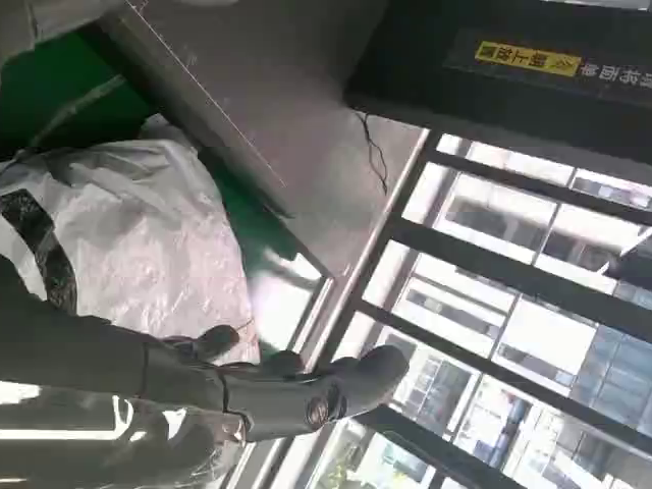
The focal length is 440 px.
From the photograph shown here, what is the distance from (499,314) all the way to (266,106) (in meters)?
2.70

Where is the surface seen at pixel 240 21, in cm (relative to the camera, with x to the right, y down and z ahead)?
(-6.5, -17.0, 33.1)

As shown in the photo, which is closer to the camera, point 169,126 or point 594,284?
point 169,126

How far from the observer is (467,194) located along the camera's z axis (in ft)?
10.24

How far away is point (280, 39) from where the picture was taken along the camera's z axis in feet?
1.23

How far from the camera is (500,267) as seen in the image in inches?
113.50

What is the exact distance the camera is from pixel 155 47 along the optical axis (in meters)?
0.29

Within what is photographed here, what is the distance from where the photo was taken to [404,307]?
2.98 metres

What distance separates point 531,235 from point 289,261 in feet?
8.48

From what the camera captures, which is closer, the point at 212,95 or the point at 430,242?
the point at 212,95

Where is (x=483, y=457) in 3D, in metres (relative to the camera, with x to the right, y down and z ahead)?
(0.887, 1.213, 2.562)

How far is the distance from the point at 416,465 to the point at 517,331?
1000 mm

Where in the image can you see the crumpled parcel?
(141, 234)

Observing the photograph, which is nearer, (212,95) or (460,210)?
(212,95)

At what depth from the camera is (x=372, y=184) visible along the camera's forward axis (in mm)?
771

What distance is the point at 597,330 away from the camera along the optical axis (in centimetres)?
260.3

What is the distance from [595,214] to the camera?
9.273ft

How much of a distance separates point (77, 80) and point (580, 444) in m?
2.88
